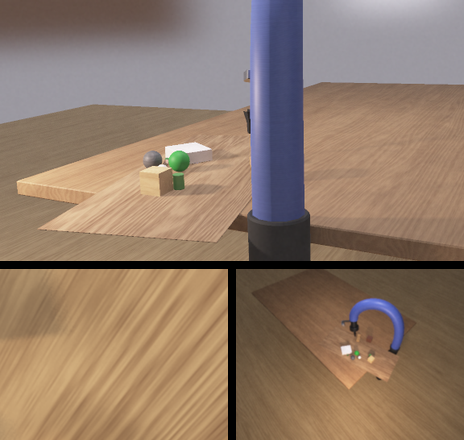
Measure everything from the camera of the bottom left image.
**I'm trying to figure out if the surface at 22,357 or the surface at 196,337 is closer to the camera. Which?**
The surface at 196,337.

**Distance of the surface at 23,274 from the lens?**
16.6 cm.

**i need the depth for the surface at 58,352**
17.5 cm.

